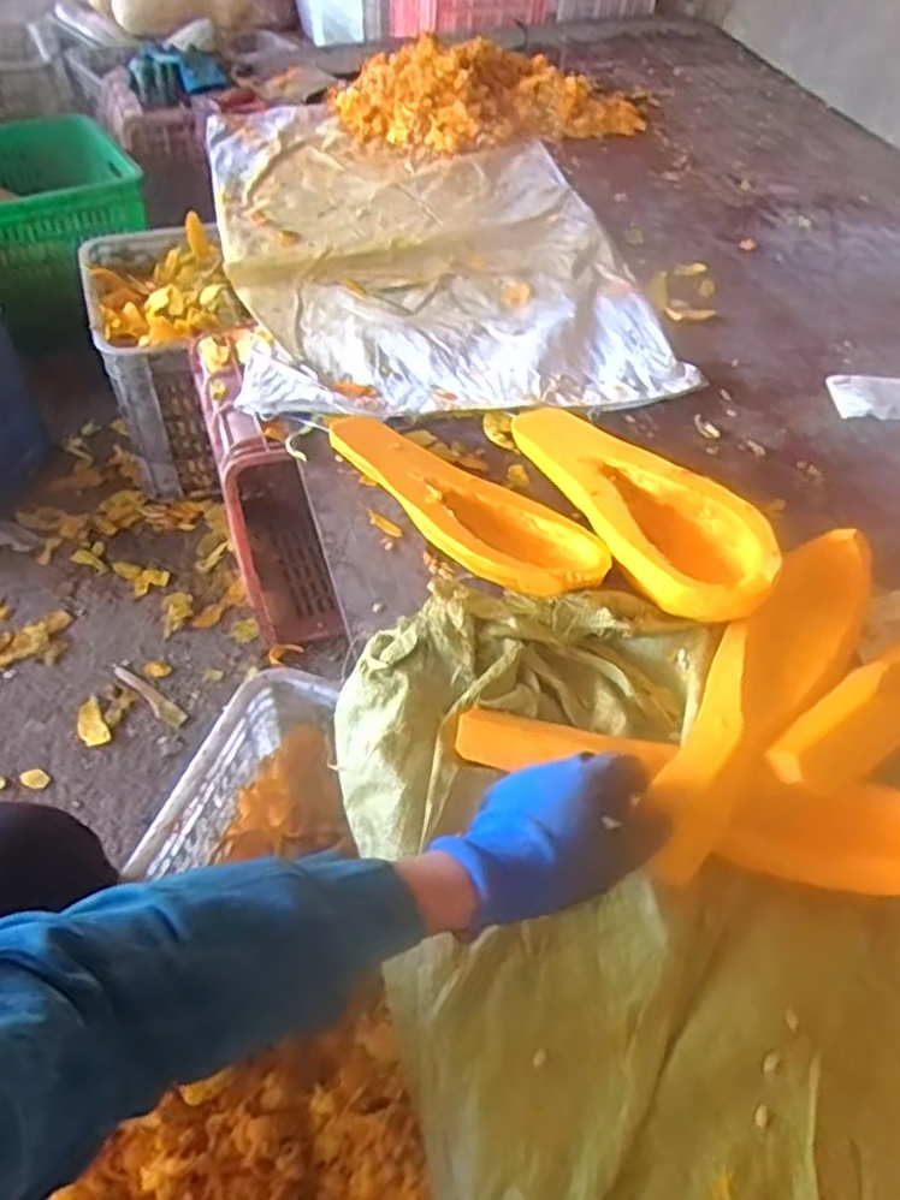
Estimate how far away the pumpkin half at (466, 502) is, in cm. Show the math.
Endpoints: (328, 438), (604, 579)
True size ≈ 30.9 cm
Size in the image = √((604 − 328)² + (579 − 438)²) = 310 px
Focal length ≈ 800 px
Distance from the camera = focal length × true size / size in the image = 800 × 30.9 / 310 = 79.7 cm
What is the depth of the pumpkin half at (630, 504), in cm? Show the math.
Endpoints: (512, 433), (780, 568)
True size ≈ 29.3 cm
Size in the image = √((780 − 512)² + (568 − 433)²) = 300 px
Distance from the camera = focal length × true size / size in the image = 800 × 29.3 / 300 = 78.1 cm
